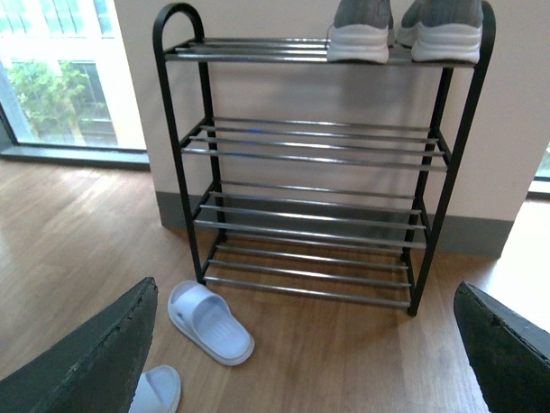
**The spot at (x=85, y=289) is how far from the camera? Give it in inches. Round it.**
33 in

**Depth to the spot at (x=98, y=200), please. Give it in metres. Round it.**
1.19 m

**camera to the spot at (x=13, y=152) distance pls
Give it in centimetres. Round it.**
143 cm

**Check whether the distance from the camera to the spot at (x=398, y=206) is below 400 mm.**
no

